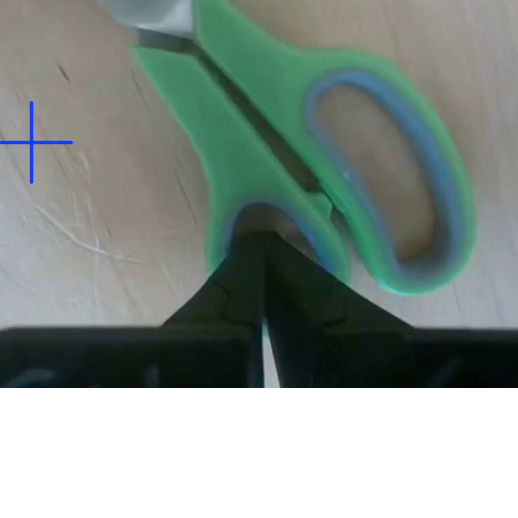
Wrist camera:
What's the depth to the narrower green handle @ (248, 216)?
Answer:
96mm
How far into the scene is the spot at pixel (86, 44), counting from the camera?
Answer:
82mm
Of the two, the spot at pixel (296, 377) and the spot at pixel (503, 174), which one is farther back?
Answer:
the spot at pixel (503, 174)
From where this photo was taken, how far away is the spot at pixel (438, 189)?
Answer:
95mm
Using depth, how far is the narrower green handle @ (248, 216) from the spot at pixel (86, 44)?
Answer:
56mm
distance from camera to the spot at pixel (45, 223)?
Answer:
96mm
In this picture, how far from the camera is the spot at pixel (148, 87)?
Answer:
84mm
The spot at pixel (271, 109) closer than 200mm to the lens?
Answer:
yes
